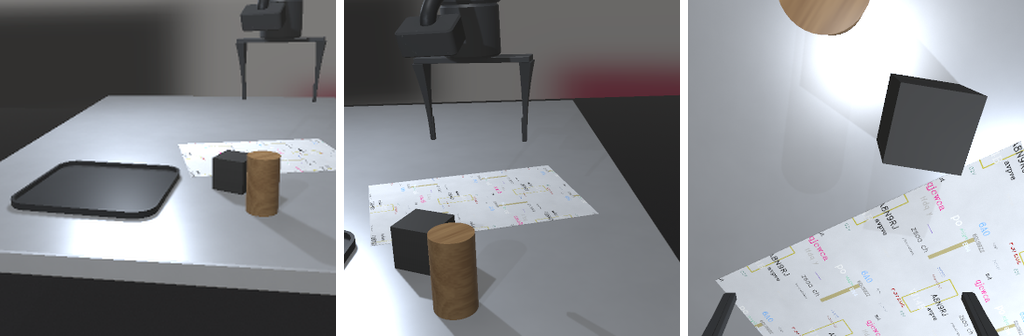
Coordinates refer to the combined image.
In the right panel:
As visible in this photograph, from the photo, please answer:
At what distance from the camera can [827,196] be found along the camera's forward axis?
10.59 inches

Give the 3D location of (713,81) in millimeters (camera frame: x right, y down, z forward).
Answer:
(-106, -64, 231)

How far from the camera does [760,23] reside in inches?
8.54

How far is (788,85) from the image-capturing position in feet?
0.766

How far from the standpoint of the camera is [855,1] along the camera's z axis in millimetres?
143

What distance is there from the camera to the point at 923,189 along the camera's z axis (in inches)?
10.55

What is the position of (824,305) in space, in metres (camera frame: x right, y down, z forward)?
(-0.032, 0.137, 0.315)

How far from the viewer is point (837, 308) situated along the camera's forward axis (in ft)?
1.039

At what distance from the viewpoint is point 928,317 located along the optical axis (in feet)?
1.055

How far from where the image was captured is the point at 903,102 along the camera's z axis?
0.189 m

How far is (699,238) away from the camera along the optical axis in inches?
11.15

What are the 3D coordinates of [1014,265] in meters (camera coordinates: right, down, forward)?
(0.142, 0.088, 0.299)
